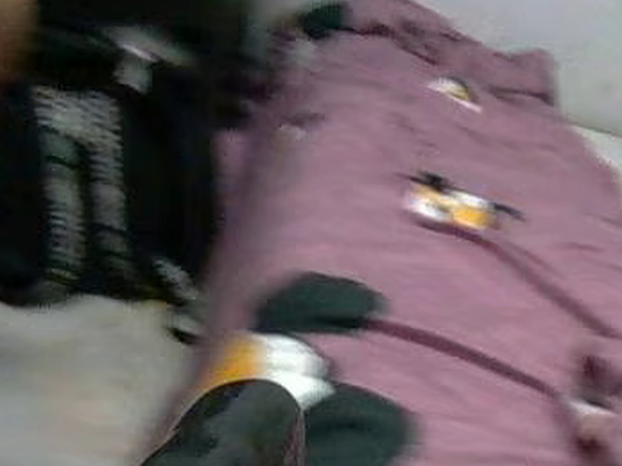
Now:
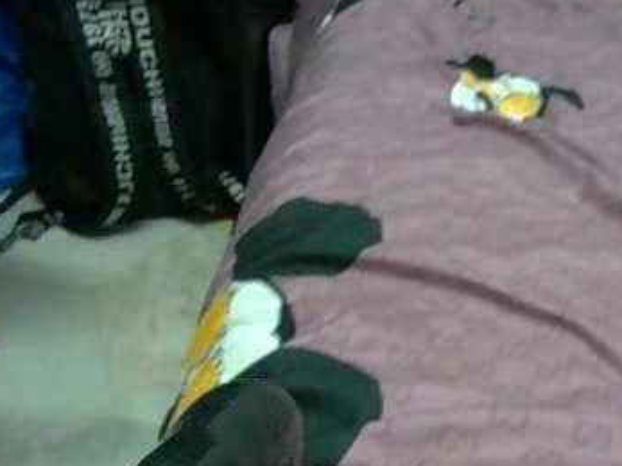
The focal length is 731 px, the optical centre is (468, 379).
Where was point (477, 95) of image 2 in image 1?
[437, 205]
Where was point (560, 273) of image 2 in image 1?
[529, 346]
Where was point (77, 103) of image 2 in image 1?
[23, 178]
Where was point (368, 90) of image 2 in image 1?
[346, 192]
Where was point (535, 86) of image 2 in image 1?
[485, 203]
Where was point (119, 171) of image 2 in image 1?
[57, 245]
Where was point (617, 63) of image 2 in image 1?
[546, 191]
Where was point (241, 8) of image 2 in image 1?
[200, 111]
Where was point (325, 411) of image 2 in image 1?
[369, 434]
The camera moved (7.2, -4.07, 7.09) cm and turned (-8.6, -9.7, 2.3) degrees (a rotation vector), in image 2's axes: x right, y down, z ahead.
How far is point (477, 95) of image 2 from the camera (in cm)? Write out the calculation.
Same point in image 1: (437, 205)
Lens distortion: small
With the camera's turn undone = (437, 205) rotated by (8.6, 9.7, -2.3) degrees = (553, 81)
Disparity in x = 553 − 477 = 76 px
Pixels from centre = 553 − 468 = 85 px
Depth = (focal length × move right − pixels from centre × move ahead) ÷ disparity = (731 × 7.2 − 85 × 7.09) ÷ 76 = (5263.2 − 602.65) ÷ 76 = 4660.55 ÷ 76 = 61.3 cm
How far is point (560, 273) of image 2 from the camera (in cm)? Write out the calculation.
Same point in image 1: (529, 346)
Lens distortion: small
With the camera's turn undone = (529, 346) rotated by (8.6, 9.7, -2.3) degrees = (656, 226)
Disparity in x = 656 − 560 = 96 px
Pixels from centre = 656 − 468 = 188 px
Depth = (focal length × move right − pixels from centre × move ahead) ÷ disparity = (731 × 7.2 − 188 × 7.09) ÷ 96 = (5263.2 − 1332.92) ÷ 96 = 3930.28 ÷ 96 = 40.9 cm
